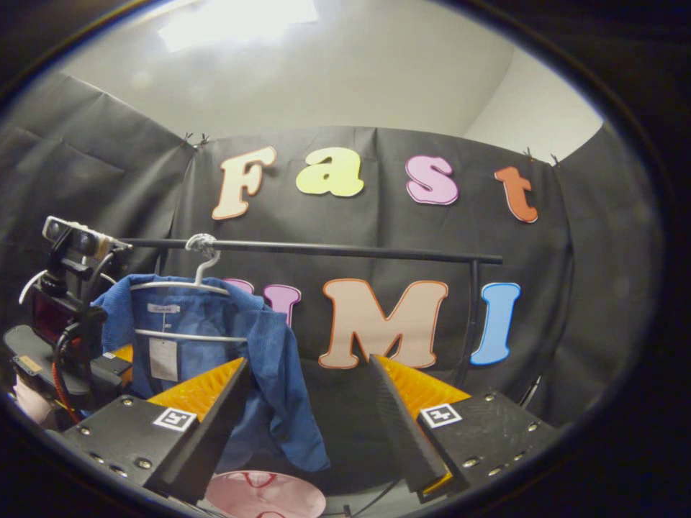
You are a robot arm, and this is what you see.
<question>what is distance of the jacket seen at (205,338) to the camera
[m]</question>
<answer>~0.262 m</answer>
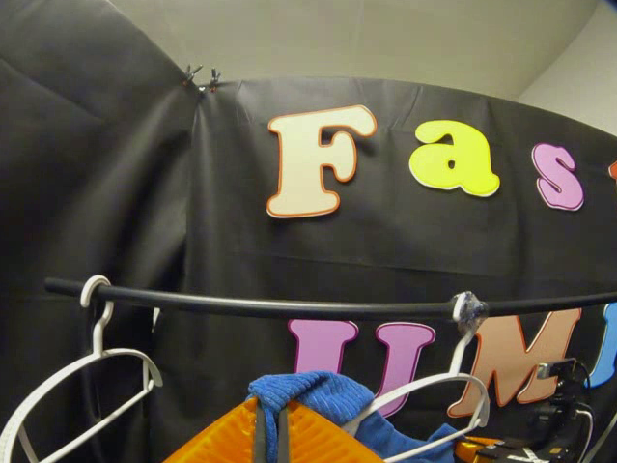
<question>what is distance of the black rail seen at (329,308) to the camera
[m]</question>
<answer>~0.252 m</answer>
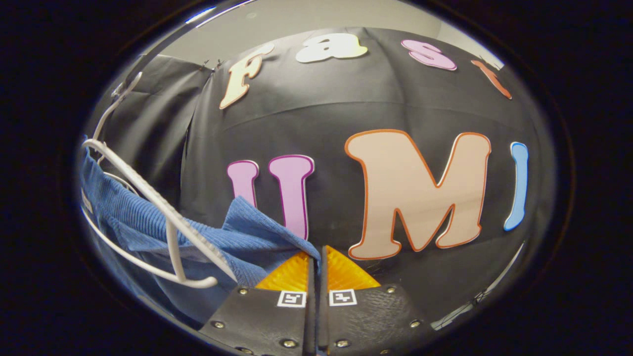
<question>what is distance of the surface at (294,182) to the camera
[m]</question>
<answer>~0.341 m</answer>
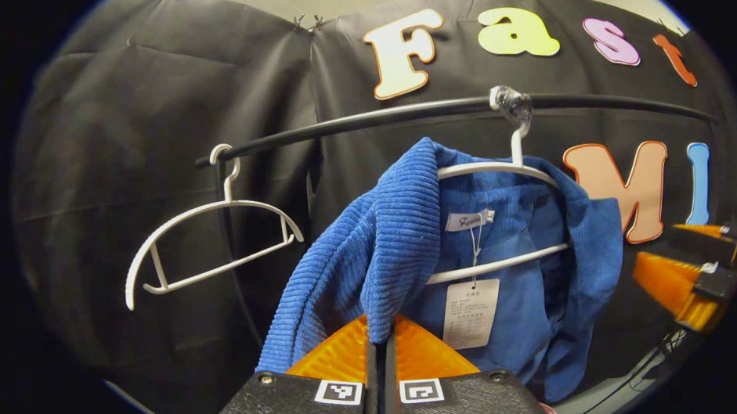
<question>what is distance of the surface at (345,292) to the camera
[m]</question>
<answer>~0.139 m</answer>
